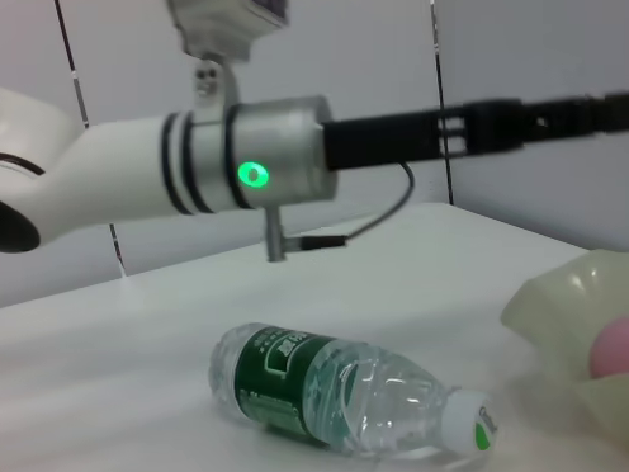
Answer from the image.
spatial distance the surface at (398, 141) to the surface at (369, 424) ... 6 inches.
the surface at (306, 187) depth (from camera) ... 16 inches.
lens-to-surface at (198, 179) distance ... 16 inches.
the surface at (389, 449) depth (from camera) ... 16 inches.
estimated depth of the surface at (246, 142) ... 16 inches.
